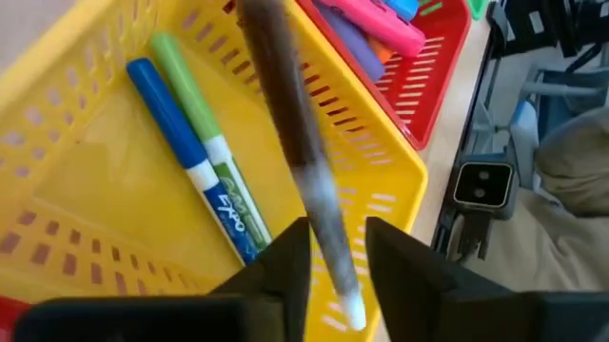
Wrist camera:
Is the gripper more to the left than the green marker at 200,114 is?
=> no
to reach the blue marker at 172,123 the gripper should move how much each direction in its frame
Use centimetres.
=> left 6.7 / up 3.2 / forward 3.2
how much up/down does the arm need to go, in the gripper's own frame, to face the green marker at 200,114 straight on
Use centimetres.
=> up 3.4
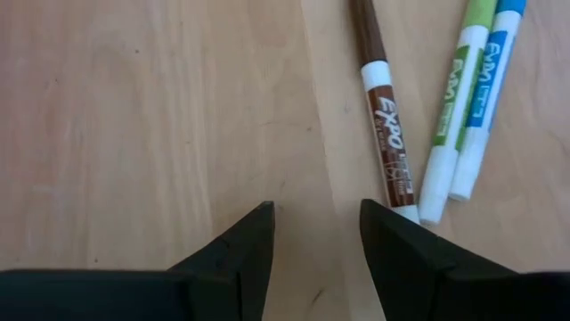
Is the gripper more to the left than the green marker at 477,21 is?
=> yes
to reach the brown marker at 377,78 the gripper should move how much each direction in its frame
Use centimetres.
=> right 2.7 / up 4.6 / forward 2.9
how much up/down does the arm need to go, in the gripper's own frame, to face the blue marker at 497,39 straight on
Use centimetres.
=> up 6.2
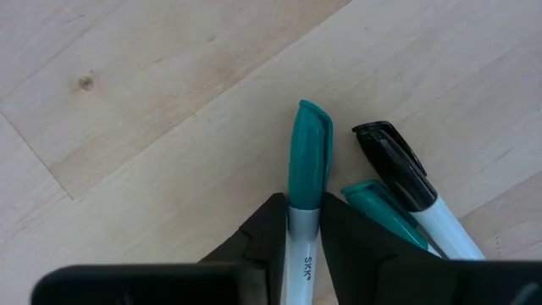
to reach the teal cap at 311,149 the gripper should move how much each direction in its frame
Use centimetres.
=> right 0.3 / up 2.5 / back 0.8
